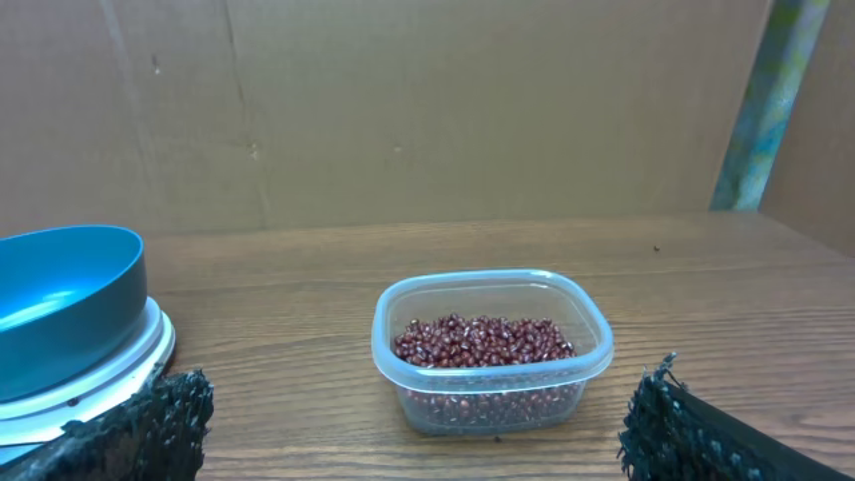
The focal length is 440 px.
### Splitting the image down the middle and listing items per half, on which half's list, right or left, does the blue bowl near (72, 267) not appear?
right

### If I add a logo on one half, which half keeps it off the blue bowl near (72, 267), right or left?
right

